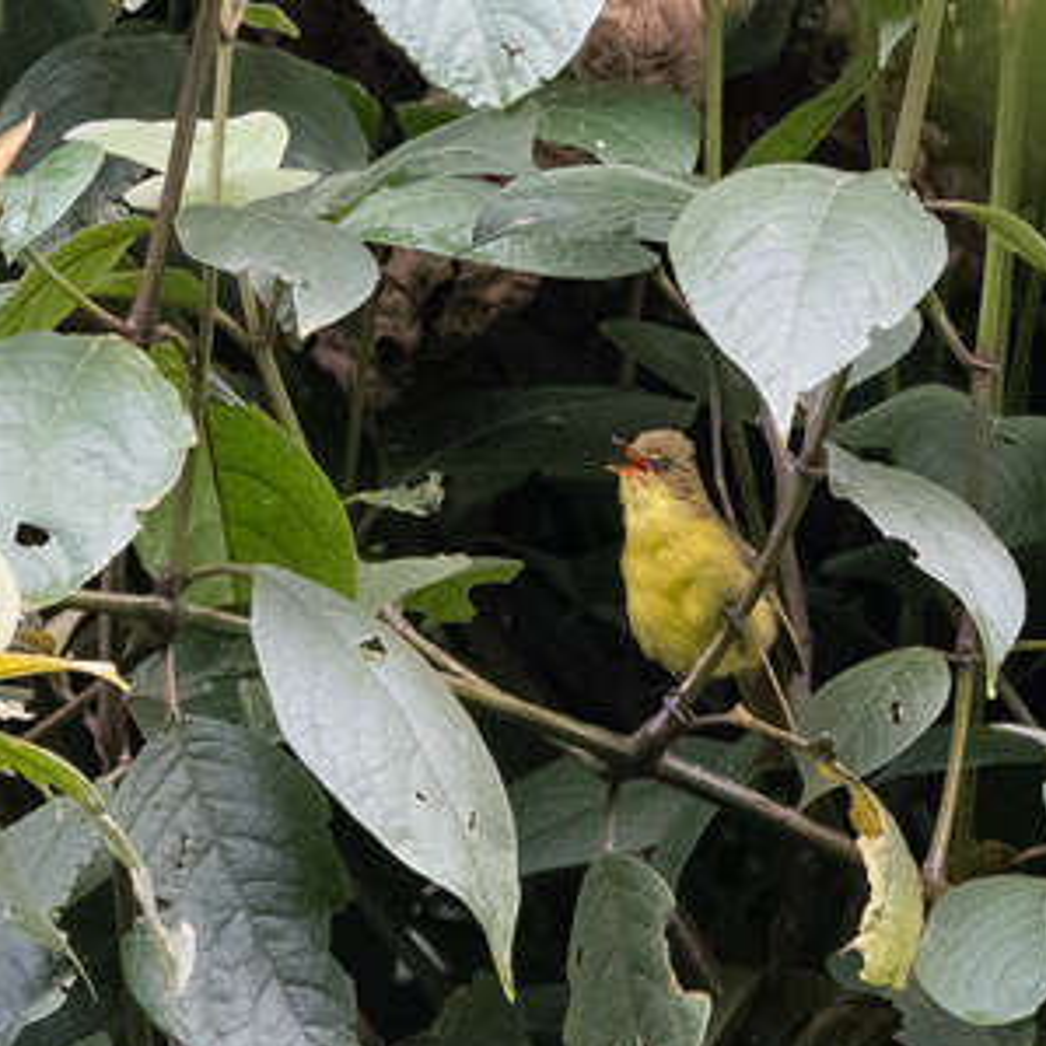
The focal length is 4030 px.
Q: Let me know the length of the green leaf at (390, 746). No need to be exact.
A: Probably 14 cm.
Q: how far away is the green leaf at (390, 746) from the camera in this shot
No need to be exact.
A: Around 116 cm.
